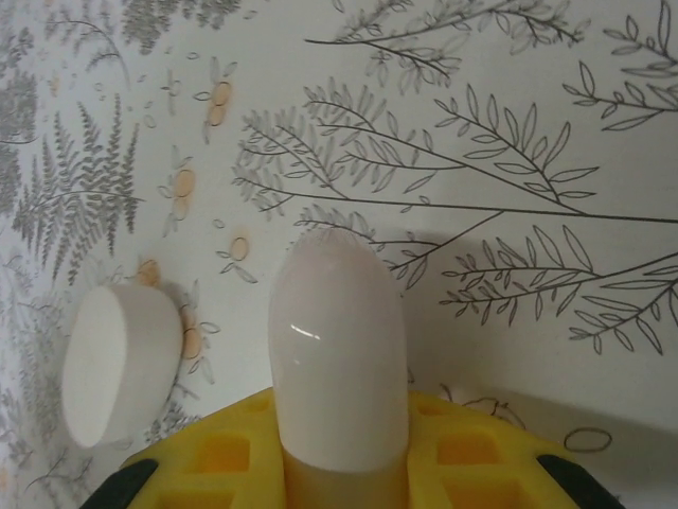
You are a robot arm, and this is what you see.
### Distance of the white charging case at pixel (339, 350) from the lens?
Looks like 6 cm.

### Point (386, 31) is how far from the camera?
Estimated at 11 cm.

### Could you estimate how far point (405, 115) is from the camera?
It's roughly 11 cm from the lens.

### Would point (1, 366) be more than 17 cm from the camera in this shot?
yes

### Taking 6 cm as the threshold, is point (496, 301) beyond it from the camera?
yes

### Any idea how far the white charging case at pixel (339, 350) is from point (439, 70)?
Around 8 cm, point to point.

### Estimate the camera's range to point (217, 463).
The depth is 7 cm.

